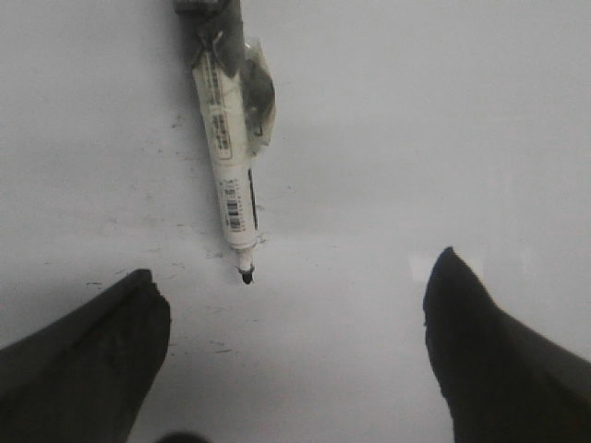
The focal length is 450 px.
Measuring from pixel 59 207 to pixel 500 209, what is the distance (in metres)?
0.200

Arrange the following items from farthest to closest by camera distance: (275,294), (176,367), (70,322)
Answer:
(176,367)
(275,294)
(70,322)

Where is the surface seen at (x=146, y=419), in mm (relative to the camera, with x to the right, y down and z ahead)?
(-90, 131, 273)

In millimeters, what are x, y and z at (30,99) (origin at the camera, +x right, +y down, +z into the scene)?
(-106, -40, 181)

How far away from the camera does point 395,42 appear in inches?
6.83

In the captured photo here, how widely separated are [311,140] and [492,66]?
76 millimetres

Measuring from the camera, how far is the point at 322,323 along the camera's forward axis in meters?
0.241

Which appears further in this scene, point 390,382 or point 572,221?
point 390,382

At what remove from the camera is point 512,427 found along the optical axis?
2.99 inches

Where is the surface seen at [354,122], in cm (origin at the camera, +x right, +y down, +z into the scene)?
(2.4, -3.3, 18.8)

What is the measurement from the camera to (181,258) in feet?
0.722

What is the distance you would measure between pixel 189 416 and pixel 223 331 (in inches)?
2.82

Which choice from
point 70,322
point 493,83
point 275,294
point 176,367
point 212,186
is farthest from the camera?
point 176,367

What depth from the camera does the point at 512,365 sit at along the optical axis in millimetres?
76

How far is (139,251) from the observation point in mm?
218

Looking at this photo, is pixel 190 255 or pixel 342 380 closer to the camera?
pixel 190 255

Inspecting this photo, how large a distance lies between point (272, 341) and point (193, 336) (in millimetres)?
43

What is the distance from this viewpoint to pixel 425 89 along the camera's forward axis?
0.597 feet

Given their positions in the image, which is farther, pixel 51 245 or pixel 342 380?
pixel 342 380

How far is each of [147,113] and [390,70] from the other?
9.9 centimetres

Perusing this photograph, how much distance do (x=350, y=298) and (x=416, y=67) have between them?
118 millimetres

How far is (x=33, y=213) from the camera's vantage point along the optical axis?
206mm

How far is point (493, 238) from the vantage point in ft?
0.712
